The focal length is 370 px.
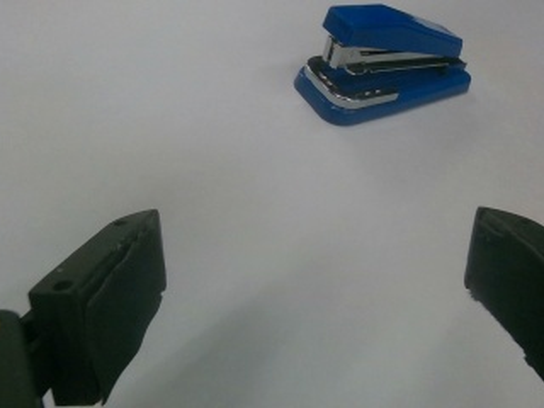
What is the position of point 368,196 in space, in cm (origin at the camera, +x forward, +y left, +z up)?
(19.7, -5.1, 0.4)

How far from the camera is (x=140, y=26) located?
27.6cm

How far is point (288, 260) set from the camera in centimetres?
16.5

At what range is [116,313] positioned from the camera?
0.237 ft

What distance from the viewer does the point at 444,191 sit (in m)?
0.207

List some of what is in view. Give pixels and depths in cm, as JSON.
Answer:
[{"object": "stapler", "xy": [381, 60], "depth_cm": 23.7}]

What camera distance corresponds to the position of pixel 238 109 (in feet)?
0.751

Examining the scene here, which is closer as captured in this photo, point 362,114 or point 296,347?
point 296,347

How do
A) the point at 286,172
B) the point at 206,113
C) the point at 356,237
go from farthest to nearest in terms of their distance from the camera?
the point at 206,113
the point at 286,172
the point at 356,237

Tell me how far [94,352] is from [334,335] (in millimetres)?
101

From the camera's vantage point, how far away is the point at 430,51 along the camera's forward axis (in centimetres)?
24.5

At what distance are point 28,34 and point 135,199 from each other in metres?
0.167

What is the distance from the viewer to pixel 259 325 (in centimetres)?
14.4

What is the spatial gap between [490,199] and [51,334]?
0.219m

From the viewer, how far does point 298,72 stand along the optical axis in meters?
0.266

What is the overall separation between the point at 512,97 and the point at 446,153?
4.41 inches

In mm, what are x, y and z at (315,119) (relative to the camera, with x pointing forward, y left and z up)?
(233, -27, 53)

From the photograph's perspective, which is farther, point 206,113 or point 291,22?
point 291,22
